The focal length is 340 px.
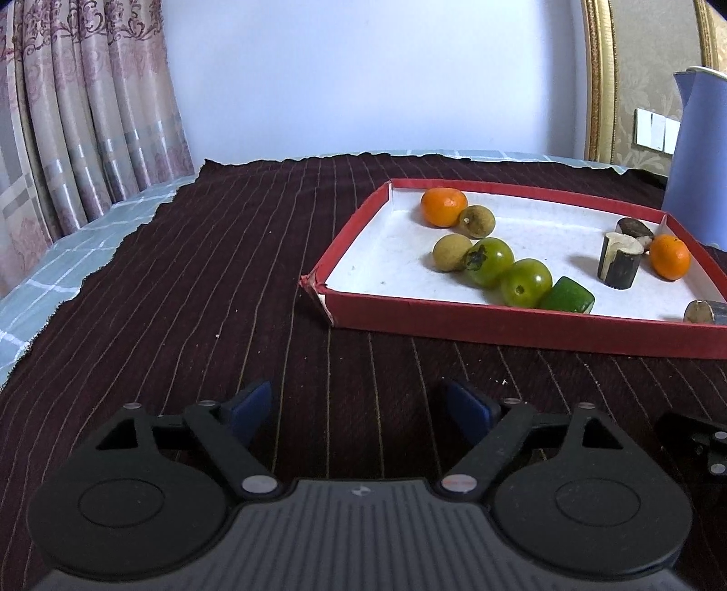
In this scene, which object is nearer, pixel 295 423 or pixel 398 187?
pixel 295 423

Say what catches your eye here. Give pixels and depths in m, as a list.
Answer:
- dark striped cloth (181,282): 0.278 m
- green lime (567,296): 0.167 m
- red-walled tray (500,318): 0.166 m

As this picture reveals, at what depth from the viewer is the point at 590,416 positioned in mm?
77

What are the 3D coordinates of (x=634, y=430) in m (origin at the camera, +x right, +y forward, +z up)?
(0.138, 0.121, -0.065)

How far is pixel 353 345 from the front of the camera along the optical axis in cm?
19.8

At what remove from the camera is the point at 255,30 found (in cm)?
70.7

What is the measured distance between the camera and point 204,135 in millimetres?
956

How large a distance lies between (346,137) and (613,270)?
82.4 centimetres

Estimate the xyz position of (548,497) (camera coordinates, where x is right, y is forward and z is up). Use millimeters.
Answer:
(36, 50, -37)

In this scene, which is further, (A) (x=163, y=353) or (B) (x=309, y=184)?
(B) (x=309, y=184)

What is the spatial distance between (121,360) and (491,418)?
238 millimetres

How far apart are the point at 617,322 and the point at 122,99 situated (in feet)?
4.048

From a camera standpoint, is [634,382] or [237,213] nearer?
[634,382]

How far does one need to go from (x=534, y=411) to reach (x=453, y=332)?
9.7 cm

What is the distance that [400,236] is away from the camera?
0.296 metres

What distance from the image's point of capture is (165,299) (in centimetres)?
25.9

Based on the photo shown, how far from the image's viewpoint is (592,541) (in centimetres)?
3.6

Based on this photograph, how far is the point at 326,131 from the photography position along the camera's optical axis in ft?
2.838
